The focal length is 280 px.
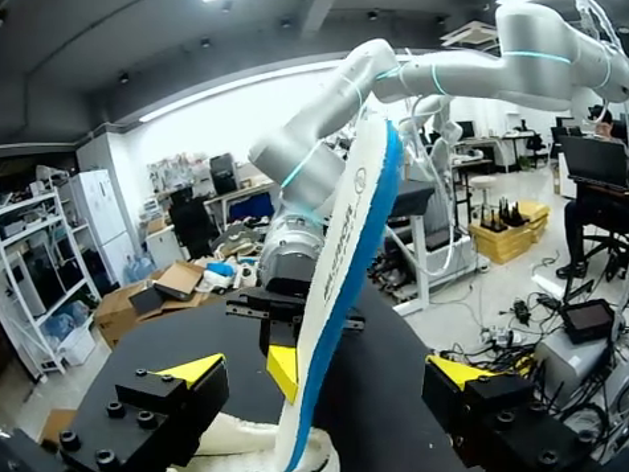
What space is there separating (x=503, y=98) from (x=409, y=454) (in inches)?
20.65

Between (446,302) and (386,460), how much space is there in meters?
1.611

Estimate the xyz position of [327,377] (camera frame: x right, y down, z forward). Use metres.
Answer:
(0.017, 0.196, 0.352)

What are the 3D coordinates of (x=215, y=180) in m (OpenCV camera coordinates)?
(-1.615, -0.926, 4.315)

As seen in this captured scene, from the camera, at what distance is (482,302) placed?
58.52 inches

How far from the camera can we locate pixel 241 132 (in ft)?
14.574

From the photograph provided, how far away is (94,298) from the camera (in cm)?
270.5

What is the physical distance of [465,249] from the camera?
66.61 inches

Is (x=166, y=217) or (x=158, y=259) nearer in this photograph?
(x=158, y=259)

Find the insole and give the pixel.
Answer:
(344, 269)

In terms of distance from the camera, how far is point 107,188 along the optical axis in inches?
138.82

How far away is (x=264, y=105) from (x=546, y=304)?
469.7cm

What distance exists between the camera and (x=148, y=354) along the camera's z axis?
0.506 meters

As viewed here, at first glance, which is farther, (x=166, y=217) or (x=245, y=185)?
(x=245, y=185)

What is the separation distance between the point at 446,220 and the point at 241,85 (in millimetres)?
4101

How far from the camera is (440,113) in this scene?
4.217 feet

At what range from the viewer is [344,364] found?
0.370m

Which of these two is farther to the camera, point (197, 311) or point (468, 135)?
point (468, 135)
